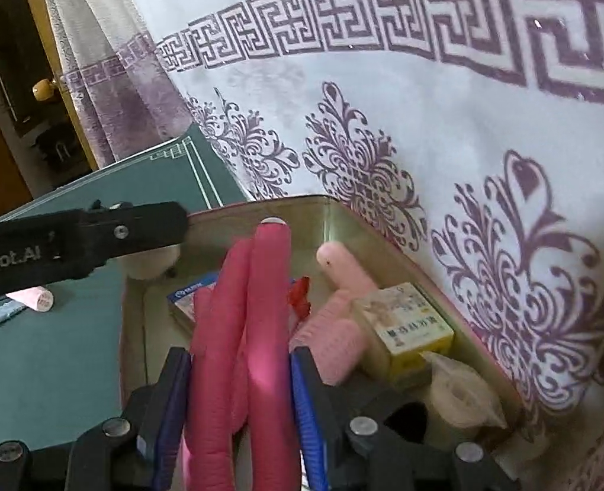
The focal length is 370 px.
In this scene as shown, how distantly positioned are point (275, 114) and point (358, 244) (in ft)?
0.422

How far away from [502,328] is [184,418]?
132 millimetres

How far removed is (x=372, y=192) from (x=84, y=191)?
1.830ft

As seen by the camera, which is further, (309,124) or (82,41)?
(82,41)

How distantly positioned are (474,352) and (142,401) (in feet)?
0.545

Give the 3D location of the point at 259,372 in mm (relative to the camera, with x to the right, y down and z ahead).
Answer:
(-12, 38, 105)

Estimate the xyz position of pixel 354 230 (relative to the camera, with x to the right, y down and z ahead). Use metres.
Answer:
(0.043, -0.012, 0.294)

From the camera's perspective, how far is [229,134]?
43.1 cm

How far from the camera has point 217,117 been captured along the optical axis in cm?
42.1

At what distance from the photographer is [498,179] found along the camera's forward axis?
0.108 metres

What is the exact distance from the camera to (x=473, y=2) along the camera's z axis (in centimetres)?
7.5

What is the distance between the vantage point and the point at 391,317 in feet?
0.669

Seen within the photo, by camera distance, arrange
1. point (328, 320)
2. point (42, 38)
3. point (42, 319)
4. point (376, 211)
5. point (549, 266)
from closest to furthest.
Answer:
point (549, 266) → point (328, 320) → point (376, 211) → point (42, 319) → point (42, 38)

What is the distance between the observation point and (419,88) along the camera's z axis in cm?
14.4

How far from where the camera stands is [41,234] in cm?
7.9

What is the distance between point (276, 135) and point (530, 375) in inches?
10.64

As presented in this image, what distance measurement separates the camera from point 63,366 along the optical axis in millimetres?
256

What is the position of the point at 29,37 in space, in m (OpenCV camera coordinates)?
(-2.487, -2.100, 2.331)

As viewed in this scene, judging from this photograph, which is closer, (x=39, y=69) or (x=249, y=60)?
(x=249, y=60)

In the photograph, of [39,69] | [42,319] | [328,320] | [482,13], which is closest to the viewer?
[482,13]

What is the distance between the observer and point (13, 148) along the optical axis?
2.133m

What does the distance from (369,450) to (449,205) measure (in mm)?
120

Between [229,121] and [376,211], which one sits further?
[229,121]
